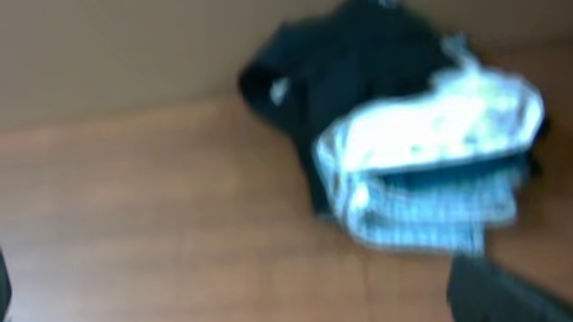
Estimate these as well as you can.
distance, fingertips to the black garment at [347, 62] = 0.405 m.
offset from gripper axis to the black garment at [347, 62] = 0.111 m right and 0.088 m down.
